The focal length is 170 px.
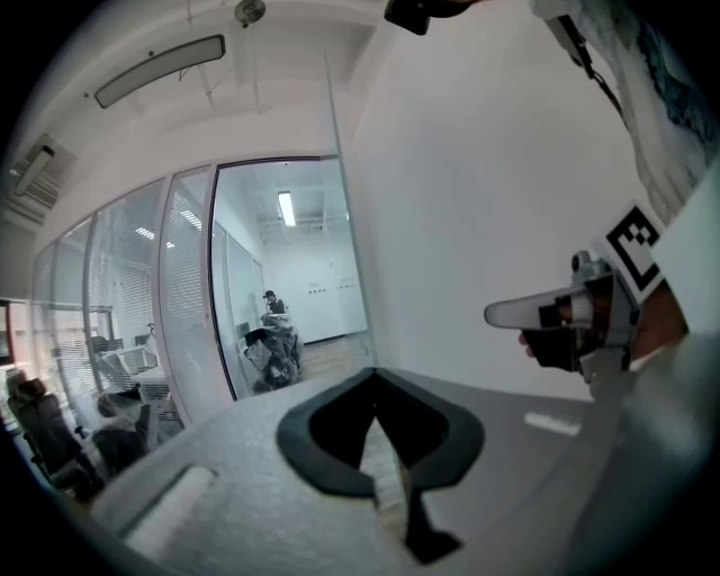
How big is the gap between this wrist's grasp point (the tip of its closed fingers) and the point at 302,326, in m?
4.341

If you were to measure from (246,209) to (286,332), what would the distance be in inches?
95.93

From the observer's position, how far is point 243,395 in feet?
4.850

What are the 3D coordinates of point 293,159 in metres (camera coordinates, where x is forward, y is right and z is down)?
(1.049, -0.534, -0.945)

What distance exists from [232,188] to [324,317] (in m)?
3.389

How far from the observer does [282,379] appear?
69.97 inches

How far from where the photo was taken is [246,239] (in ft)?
8.733

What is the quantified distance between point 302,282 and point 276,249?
1089 millimetres

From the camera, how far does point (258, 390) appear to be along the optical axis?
173.5 cm

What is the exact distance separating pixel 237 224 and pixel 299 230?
204.8cm

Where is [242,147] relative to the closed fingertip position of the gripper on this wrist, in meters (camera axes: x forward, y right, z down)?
(0.791, -0.924, -1.084)

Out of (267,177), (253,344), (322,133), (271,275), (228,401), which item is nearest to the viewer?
(228,401)

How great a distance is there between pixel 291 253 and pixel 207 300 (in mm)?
3555

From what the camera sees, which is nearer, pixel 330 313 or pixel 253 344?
pixel 253 344

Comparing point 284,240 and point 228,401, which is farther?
point 284,240

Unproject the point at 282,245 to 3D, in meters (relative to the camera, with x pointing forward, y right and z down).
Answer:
(4.024, -2.069, -0.988)

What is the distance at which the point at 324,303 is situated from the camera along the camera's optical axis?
4.299 metres

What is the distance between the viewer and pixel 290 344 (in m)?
2.063

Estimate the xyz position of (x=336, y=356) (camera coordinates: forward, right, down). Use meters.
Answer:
(2.855, -0.482, 1.275)

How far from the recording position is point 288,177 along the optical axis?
2.640 metres

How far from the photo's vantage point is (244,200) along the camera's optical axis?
2499 mm

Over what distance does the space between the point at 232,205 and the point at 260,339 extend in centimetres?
197.5

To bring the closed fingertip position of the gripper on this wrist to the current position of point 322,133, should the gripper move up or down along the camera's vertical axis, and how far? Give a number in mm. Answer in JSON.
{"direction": "up", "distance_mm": 1308}

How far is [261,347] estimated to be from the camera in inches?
65.08

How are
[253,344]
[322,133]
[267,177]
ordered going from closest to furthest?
[322,133] < [253,344] < [267,177]

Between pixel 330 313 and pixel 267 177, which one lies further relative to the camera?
pixel 330 313
